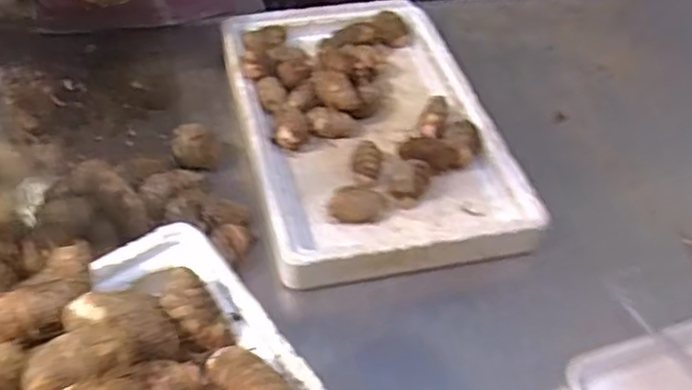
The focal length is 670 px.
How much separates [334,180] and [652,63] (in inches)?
34.96

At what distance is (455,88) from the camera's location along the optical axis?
3.072 ft

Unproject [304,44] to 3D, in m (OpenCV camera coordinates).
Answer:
(-0.065, -0.220, 1.015)

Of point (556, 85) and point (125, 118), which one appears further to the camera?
point (556, 85)

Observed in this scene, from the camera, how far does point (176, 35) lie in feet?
3.391

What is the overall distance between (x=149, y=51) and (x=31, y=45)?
0.630 ft

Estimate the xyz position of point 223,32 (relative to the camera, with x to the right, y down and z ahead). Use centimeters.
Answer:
(-17.8, -22.9, 97.3)

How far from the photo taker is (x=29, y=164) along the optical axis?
835mm

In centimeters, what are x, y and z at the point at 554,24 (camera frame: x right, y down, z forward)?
(32.0, -26.0, 108.2)

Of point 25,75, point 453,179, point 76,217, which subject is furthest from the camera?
point 25,75

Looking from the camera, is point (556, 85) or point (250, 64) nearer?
point (250, 64)

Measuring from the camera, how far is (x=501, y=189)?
809 millimetres

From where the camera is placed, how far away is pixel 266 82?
89.6 centimetres

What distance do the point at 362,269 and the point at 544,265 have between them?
220 millimetres

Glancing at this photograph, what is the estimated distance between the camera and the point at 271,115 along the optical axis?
0.856 meters

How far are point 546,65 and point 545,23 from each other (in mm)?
94

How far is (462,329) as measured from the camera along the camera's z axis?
2.251ft

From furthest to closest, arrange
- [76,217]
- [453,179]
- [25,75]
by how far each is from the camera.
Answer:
[25,75] → [453,179] → [76,217]

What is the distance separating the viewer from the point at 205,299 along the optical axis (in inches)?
16.00

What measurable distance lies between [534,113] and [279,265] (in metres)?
0.483

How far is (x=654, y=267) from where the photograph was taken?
2.586ft

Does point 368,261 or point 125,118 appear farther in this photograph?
point 125,118

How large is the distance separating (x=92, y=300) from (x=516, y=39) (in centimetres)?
87.1
